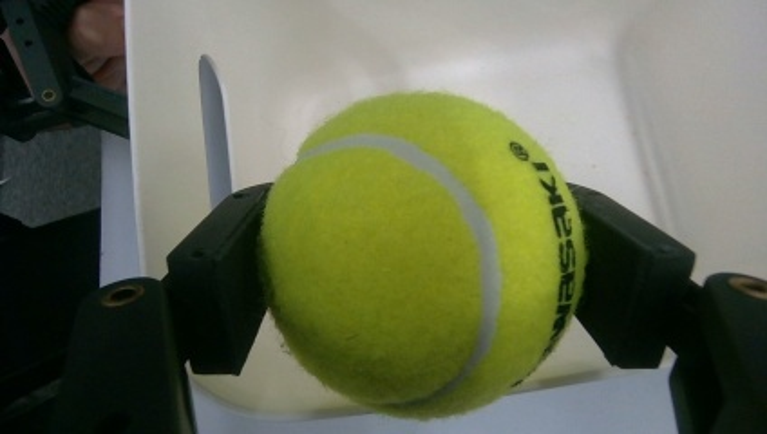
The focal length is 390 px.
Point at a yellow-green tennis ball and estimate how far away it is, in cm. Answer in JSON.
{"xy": [424, 252], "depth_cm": 5.6}
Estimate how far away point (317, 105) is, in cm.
25.8
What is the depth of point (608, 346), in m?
0.077
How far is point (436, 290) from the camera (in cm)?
5.6
